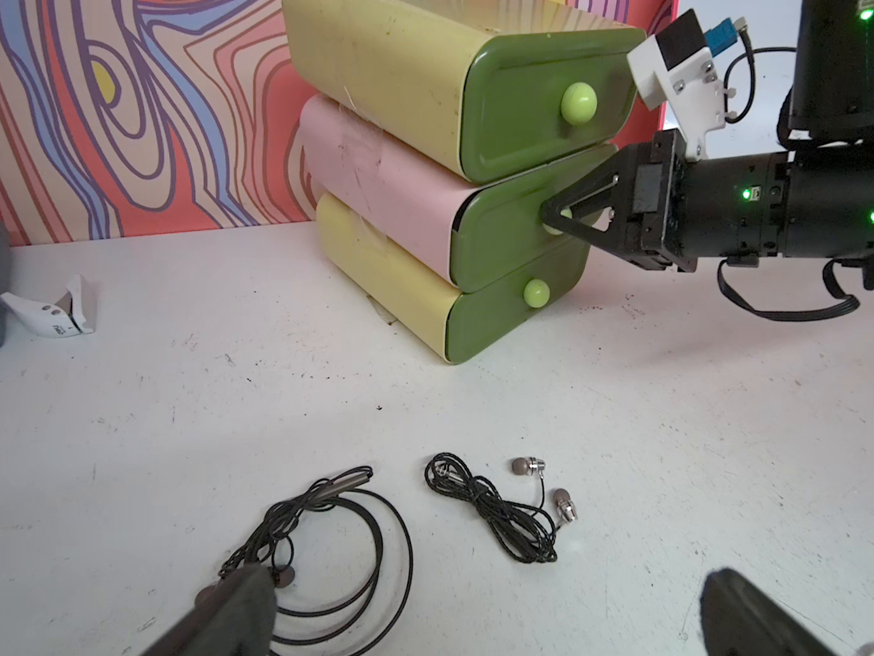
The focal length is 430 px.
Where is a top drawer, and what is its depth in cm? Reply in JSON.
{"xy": [476, 68], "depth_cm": 22.3}
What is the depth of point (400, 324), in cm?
40.4
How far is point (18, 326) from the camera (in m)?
0.349
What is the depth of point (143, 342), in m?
0.354
